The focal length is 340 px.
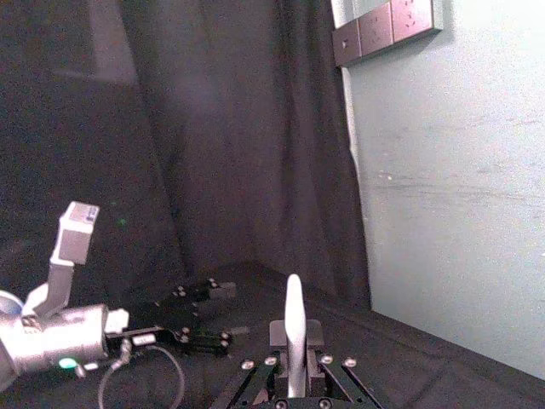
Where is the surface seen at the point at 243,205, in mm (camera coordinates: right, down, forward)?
(-75, 1, 872)

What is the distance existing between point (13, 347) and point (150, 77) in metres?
0.596

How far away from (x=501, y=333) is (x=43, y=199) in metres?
0.983

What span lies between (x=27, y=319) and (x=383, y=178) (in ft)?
2.471

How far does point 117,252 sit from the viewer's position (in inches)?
30.23

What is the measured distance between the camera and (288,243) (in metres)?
0.915

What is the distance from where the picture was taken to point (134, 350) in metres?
0.364

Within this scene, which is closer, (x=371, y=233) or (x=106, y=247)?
(x=106, y=247)

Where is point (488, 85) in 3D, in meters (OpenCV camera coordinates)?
(0.396, -0.219, 0.608)

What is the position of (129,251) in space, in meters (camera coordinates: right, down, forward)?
(-0.333, 0.108, 0.778)

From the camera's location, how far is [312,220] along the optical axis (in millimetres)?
914

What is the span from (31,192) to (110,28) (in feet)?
1.237

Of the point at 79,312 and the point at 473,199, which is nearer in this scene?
the point at 79,312

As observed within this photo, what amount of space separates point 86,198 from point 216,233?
0.309 metres

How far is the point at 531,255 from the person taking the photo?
60.9cm

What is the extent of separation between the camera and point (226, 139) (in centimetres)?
82.8

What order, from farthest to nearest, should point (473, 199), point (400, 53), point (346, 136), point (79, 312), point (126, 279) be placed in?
point (346, 136) > point (126, 279) > point (400, 53) > point (473, 199) > point (79, 312)

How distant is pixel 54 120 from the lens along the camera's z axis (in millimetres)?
680

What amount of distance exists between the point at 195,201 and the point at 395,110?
0.522 meters

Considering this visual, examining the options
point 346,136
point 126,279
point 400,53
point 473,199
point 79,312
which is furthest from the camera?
point 346,136

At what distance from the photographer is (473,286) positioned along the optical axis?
2.319ft

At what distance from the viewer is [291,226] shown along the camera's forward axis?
0.910 meters

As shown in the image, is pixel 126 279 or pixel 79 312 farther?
pixel 126 279
